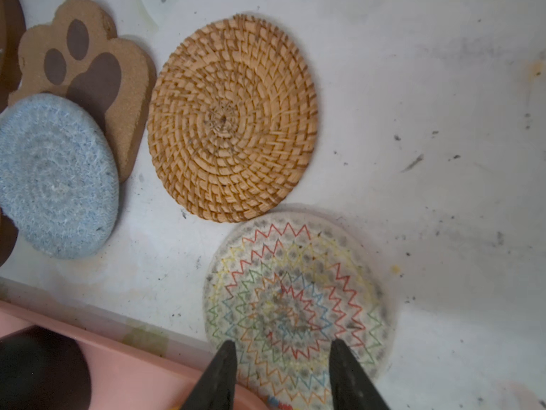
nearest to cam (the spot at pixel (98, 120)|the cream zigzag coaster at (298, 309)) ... The cream zigzag coaster at (298, 309)
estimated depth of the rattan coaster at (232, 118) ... 142mm
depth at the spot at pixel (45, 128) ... 168mm
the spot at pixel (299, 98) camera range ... 128mm
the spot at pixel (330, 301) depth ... 126mm
